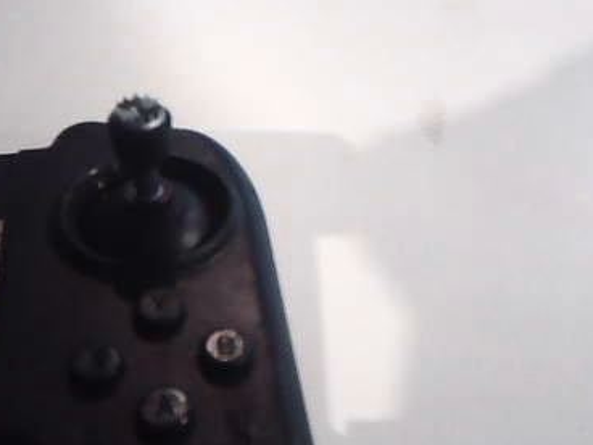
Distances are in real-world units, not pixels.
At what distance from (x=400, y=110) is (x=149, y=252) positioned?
114mm

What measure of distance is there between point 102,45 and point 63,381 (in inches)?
5.55

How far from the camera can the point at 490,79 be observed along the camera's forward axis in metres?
0.22

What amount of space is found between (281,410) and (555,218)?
0.12m

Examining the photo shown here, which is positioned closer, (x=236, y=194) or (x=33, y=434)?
(x=33, y=434)

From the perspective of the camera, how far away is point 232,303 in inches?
4.16

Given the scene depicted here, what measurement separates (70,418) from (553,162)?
150 mm

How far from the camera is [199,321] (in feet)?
0.34

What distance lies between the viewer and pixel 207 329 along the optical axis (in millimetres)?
102

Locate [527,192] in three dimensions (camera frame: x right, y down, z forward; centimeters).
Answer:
(5.8, -0.7, 19.1)

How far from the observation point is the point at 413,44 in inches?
8.91

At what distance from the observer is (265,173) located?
18.7 cm

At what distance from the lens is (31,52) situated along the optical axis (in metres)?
0.21

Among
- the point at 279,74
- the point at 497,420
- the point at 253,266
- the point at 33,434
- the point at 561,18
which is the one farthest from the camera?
the point at 561,18

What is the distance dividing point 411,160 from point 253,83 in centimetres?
5.0

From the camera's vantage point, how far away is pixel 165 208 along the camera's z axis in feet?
0.38

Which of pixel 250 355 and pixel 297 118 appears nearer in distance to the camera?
pixel 250 355

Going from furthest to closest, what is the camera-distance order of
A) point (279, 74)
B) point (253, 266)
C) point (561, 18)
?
point (561, 18)
point (279, 74)
point (253, 266)

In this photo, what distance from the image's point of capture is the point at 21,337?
0.10 meters

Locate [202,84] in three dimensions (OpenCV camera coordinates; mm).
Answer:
(-27, -39, 206)

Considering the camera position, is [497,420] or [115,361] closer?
[115,361]

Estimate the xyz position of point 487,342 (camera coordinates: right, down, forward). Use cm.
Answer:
(4.1, 2.6, 16.1)

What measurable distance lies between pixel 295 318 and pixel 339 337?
10 mm
